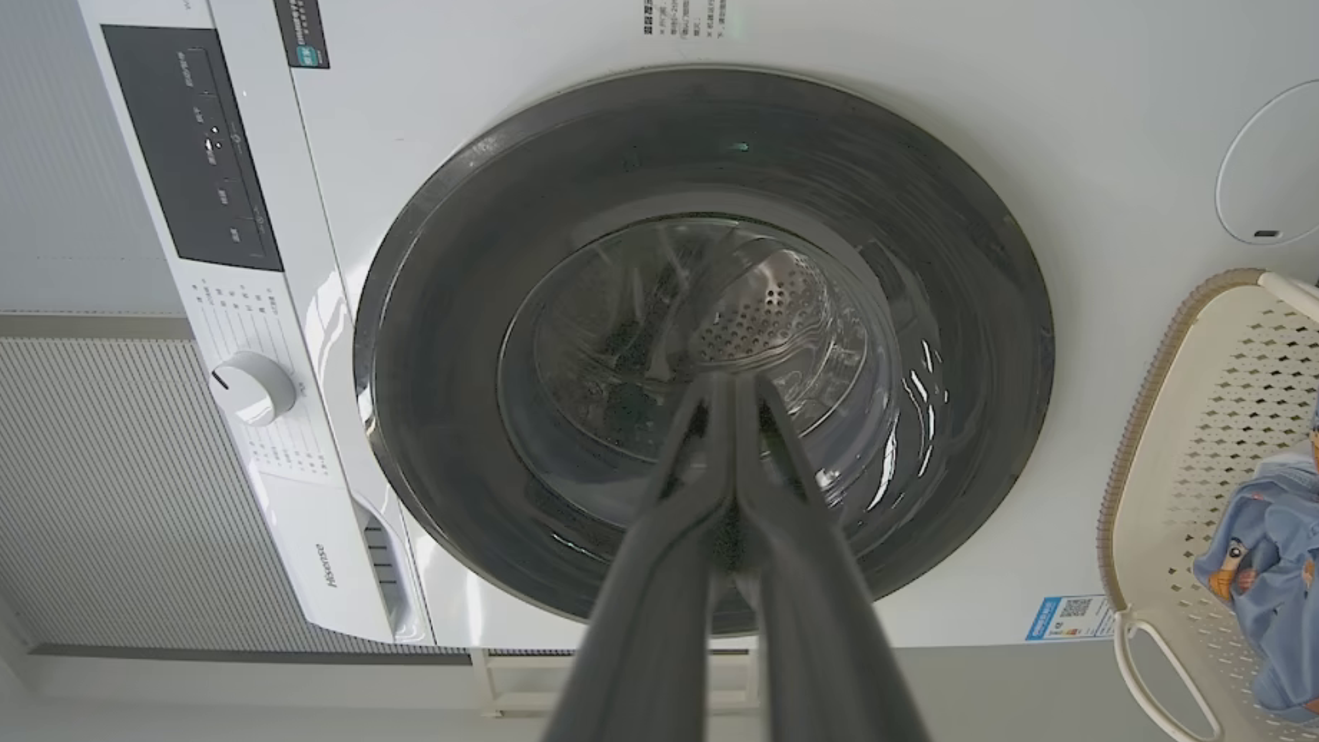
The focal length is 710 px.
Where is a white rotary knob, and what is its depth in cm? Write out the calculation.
Location: (254, 387)
Endpoints: (232, 357), (273, 419)
Apparent size = √((273 - 232)² + (419 - 357)²) = 74 px
True size ≈ 5.2 cm
Depth = focal length × true size / apparent size = 710 × 5.2 / 74 = 49.9 cm
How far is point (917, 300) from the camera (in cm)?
45.6
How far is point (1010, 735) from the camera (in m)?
0.93
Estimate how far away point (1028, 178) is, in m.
0.44
